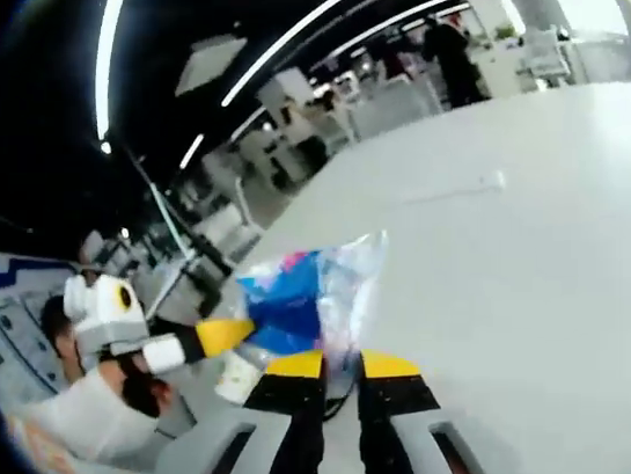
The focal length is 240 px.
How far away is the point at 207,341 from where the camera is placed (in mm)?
165

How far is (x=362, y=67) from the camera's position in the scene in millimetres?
2863

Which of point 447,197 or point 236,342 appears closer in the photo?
point 236,342

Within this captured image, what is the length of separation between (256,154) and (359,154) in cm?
374.5

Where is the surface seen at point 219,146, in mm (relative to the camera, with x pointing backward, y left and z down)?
(-4244, 1871, -1725)

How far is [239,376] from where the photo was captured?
0.312 meters

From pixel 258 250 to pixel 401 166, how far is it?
0.503m

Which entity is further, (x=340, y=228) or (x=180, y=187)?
(x=180, y=187)

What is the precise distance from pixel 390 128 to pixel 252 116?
11.842 ft

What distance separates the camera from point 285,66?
330.4cm

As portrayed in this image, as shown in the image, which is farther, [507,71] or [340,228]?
[507,71]

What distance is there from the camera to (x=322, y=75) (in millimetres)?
3163

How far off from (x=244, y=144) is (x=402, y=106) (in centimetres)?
378.4

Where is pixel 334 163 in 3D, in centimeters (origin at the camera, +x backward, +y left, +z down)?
(-105.3, -7.9, -32.4)

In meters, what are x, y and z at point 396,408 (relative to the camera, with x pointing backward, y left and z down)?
(-0.057, -0.023, 0.051)

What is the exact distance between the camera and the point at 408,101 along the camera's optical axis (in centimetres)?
92.1

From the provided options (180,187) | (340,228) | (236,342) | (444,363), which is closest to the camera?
(236,342)

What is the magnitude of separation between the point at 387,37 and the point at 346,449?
3629 millimetres

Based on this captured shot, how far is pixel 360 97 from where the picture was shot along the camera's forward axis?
319.1 cm

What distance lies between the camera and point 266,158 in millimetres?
4256

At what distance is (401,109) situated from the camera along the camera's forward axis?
957mm

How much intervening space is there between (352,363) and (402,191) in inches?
18.76

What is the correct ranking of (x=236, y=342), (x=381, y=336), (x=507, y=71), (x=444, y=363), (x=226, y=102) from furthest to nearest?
(x=226, y=102) > (x=507, y=71) > (x=381, y=336) > (x=444, y=363) > (x=236, y=342)
